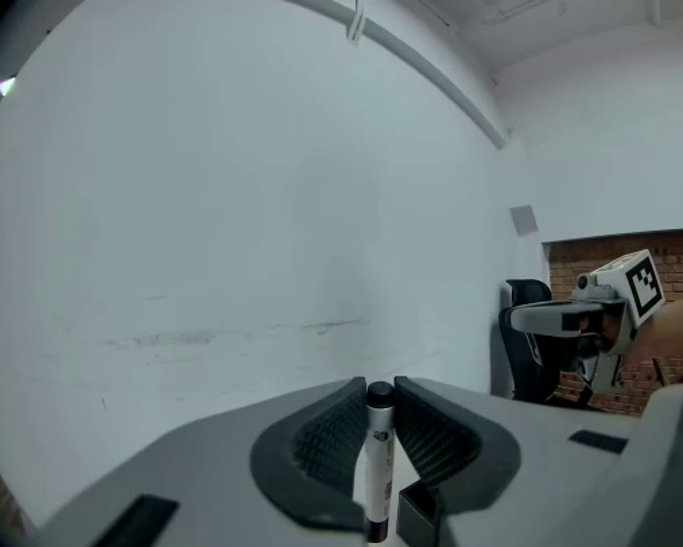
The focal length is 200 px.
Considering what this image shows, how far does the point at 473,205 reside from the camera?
753mm

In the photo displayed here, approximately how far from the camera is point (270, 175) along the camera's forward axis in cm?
38.0

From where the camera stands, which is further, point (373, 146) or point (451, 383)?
point (451, 383)

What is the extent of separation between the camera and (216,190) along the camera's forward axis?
0.335 metres

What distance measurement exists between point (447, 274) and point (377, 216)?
330mm

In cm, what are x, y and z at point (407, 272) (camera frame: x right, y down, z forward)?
(18.0, -0.2, 53.6)

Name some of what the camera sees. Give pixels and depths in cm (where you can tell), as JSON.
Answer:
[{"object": "plain white wall", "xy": [213, 206], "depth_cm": 33.2}, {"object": "pen", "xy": [377, 465]}]

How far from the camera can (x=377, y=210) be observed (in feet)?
1.640

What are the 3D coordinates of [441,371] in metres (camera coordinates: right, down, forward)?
(0.324, 0.329, 0.581)

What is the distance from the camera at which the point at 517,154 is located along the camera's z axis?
37.52 inches

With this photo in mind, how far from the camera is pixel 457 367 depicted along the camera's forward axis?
62.8 cm

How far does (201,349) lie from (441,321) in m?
0.630

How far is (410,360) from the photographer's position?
0.519 metres

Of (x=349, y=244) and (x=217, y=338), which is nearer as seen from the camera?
(x=217, y=338)

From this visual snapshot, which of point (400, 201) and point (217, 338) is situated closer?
point (217, 338)

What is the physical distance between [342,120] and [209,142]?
32.3cm

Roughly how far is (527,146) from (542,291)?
3.626 feet

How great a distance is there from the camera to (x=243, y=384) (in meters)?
0.335
